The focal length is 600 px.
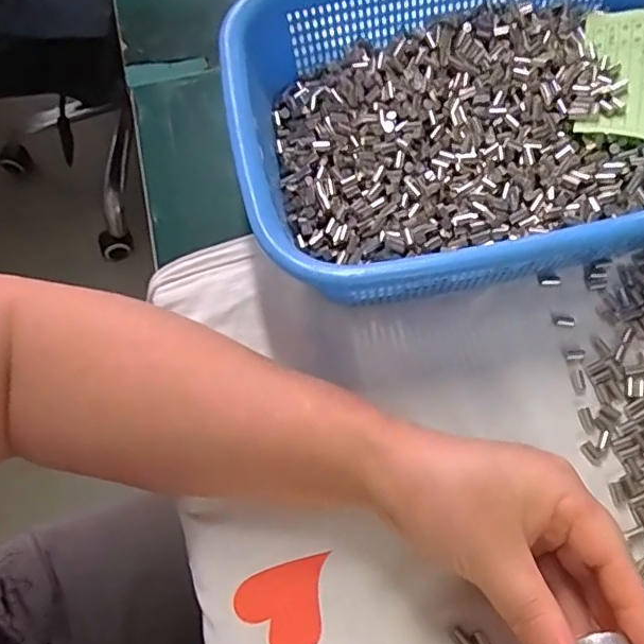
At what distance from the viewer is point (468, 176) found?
343 millimetres

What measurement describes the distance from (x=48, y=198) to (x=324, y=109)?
1.272m

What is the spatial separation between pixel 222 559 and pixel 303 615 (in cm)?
4.9

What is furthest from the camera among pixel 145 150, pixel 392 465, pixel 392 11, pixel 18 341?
pixel 145 150

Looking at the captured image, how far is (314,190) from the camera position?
1.118 ft

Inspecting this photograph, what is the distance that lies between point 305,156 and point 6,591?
0.358 meters

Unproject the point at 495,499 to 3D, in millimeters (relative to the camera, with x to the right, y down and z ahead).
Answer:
(71, 72, 235)

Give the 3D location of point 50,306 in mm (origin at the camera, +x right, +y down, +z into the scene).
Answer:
(-125, -7, 298)

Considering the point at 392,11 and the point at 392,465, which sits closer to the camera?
the point at 392,465

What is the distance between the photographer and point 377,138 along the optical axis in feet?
1.161

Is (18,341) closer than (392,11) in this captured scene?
Yes

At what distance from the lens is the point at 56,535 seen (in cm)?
47.4

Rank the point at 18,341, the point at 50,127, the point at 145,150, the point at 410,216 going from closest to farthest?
the point at 18,341
the point at 410,216
the point at 145,150
the point at 50,127

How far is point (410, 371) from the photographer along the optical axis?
0.327 metres

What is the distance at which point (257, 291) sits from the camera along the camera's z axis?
13.80 inches

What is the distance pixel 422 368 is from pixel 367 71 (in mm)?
185

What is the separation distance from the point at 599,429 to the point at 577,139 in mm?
166

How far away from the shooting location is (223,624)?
0.287 metres

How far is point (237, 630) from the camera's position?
284 millimetres

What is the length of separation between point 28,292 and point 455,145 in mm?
241

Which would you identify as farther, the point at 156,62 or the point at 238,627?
the point at 156,62

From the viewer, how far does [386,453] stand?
25.2 centimetres

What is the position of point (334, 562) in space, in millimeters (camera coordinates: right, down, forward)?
(7, 118, 292)
